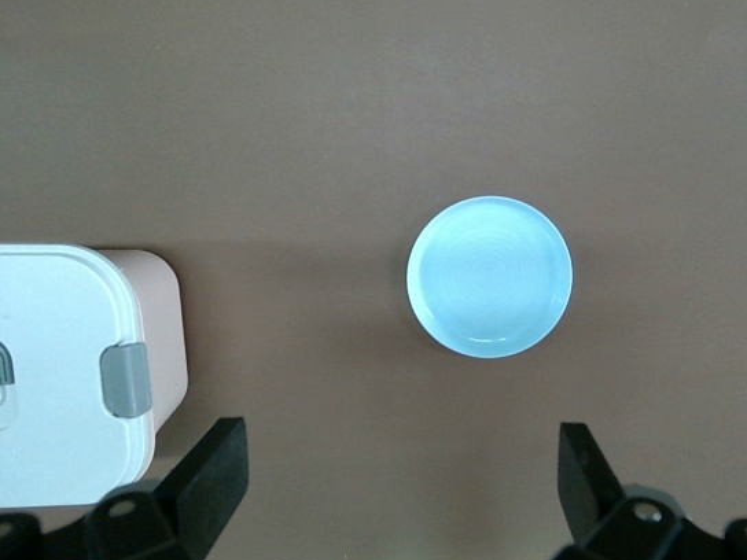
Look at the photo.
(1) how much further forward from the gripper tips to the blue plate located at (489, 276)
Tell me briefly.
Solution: Estimated 440 mm.
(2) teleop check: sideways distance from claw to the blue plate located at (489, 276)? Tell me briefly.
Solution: 68 mm right, approximately.
